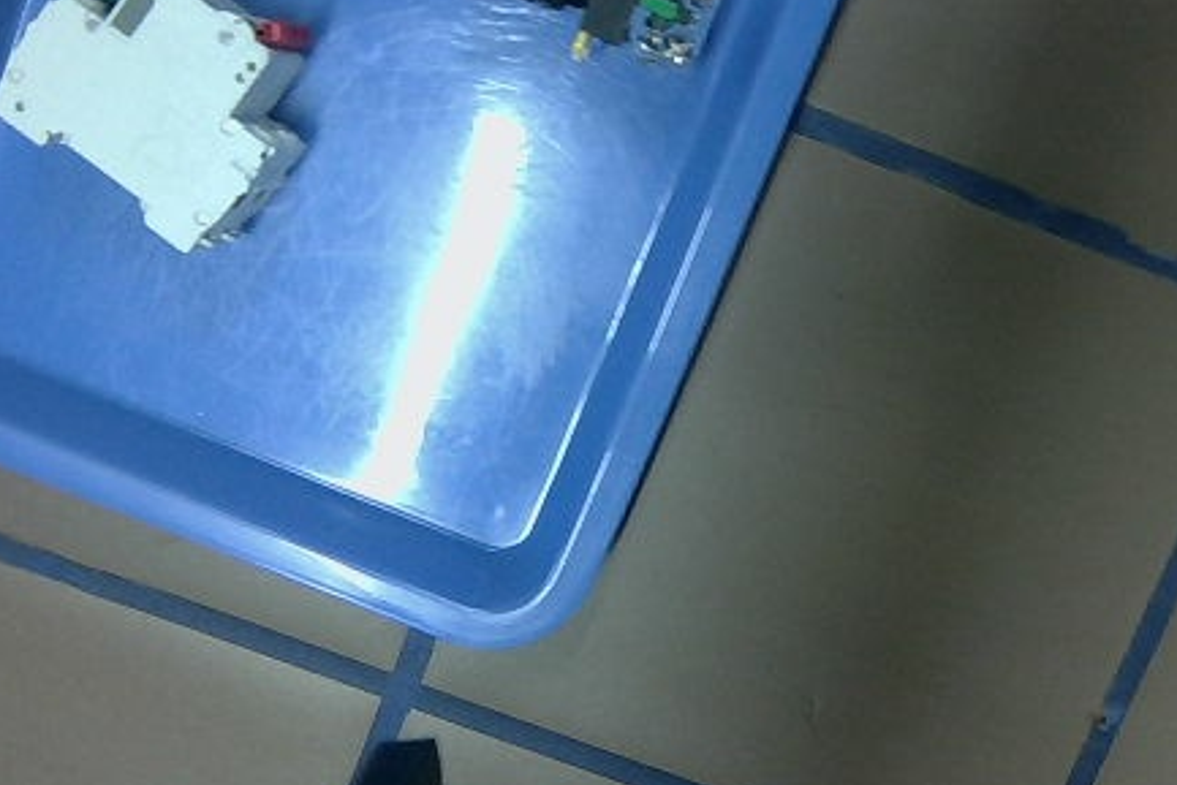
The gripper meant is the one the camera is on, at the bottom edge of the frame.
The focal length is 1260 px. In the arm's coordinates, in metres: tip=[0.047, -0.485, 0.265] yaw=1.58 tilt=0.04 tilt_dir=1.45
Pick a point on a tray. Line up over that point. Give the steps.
Tray: pixel (395, 397)
Going straight down, the gripper lands at: (731, 382)
Error right in the picture ≈ -0.115 m
Error up in the picture ≈ -0.002 m
Picture right, in the arm's axes = (cos(yaw), sin(yaw)) = (cos(1.58), sin(1.58)) = (-0.009, 1.000)
Picture up, in the arm's axes = (-sin(yaw), cos(yaw)) = (-1.000, -0.009)
Move = error right * picture right + error up * picture up = -0.115 * (-0.009, 1.000) + (-0.002) * (-1.000, -0.009) = (0.003, -0.115) m
Goal = tip + move = (0.047, -0.485) + (0.003, -0.115) = (0.050, -0.600) m
Length of the move = sqrt(0.003^2 + (-0.115)^2) = 0.115 m
Already lined up (within 0.02 m)? 0.115 >= 0.02, so no
